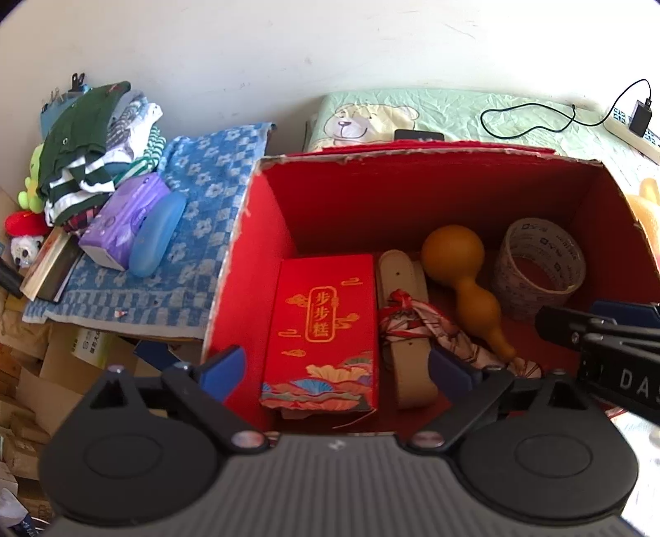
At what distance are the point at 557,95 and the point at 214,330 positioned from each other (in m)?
0.722

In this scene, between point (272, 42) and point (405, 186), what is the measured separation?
458 millimetres

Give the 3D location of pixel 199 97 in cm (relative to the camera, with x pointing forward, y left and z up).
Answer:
(54.5, 31.0, 39.0)

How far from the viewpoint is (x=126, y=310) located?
348 mm

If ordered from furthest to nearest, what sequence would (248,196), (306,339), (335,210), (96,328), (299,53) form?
(299,53)
(96,328)
(335,210)
(306,339)
(248,196)

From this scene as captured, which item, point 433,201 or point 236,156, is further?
point 236,156

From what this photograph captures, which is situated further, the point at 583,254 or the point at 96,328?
the point at 96,328

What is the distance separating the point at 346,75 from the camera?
50.2 cm

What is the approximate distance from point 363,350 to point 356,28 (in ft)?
1.732

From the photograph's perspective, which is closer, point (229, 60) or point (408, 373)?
point (408, 373)

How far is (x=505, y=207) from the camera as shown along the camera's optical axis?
0.238 metres

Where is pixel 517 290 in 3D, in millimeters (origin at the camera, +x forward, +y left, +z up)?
(222, -146, -13)

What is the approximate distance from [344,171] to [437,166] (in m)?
0.070

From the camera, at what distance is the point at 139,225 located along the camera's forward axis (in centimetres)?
39.3

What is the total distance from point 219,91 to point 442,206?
1.835 feet

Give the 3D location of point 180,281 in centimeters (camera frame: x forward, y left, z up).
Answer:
(35.5, 20.3, -0.8)

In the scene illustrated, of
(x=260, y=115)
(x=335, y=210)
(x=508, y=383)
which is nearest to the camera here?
(x=508, y=383)

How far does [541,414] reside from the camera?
61mm

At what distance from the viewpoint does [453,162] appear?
0.678 feet

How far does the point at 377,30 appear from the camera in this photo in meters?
0.414

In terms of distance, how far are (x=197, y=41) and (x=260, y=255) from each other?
53.9 centimetres

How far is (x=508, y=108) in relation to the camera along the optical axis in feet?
1.447

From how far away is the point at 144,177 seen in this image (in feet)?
1.329
